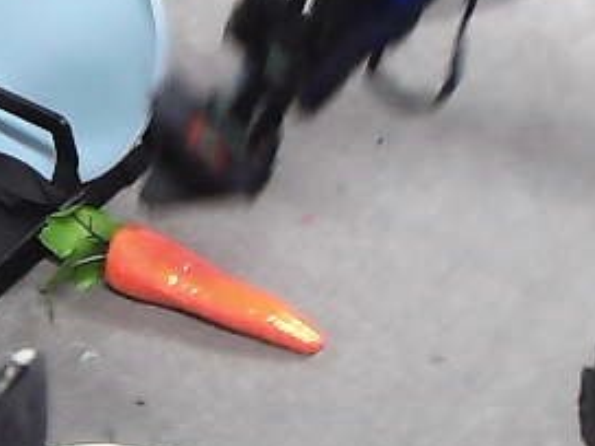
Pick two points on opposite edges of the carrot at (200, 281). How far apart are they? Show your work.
Actual size ~ 16.5 cm
Edge pixels: (41, 233), (296, 311)
Size in the image = sqrt((296 - 41)**2 + (311 - 233)**2) = 267 px
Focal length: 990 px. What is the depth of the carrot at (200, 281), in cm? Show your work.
Depth = focal length * actual size / size in the image = 990 * 16.5 / 267 = 61.2 cm
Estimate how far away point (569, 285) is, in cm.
58.8
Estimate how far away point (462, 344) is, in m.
0.562
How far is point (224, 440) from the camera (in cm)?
52.5
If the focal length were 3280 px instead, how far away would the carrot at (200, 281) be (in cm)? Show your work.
Depth = focal length * actual size / size in the image = 3280 * 16.5 / 267 = 202.7 cm
